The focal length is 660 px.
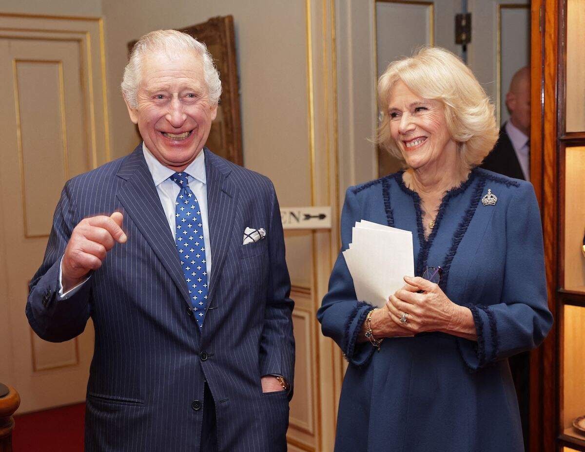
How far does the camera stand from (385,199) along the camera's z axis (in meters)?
2.06

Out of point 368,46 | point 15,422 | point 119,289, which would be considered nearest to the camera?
point 119,289

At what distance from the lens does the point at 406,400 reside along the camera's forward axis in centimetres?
191

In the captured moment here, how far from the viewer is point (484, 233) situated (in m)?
1.89

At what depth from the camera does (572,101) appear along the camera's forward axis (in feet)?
8.08

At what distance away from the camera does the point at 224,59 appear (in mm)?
4152

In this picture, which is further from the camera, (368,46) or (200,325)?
(368,46)

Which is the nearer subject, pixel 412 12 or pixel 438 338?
pixel 438 338

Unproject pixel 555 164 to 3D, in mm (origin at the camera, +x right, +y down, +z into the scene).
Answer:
(979, -228, 2479)

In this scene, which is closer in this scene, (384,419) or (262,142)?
(384,419)

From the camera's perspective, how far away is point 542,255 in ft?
6.17

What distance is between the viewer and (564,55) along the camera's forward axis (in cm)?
244

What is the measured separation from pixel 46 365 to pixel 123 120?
6.75 ft

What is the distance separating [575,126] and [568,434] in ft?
3.80

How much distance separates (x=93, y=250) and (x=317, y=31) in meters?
2.43

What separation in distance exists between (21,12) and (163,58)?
3.85 m

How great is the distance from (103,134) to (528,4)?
11.1ft

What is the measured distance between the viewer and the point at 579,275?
8.18ft

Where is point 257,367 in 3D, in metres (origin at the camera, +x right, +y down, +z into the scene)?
(-0.10, 0.41, 1.94)

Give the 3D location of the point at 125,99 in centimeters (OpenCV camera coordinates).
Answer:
(-49, -37, 194)

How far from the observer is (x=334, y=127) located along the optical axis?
360 centimetres

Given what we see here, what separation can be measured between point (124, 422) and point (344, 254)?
77 centimetres

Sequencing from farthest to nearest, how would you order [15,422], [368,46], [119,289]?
[15,422]
[368,46]
[119,289]
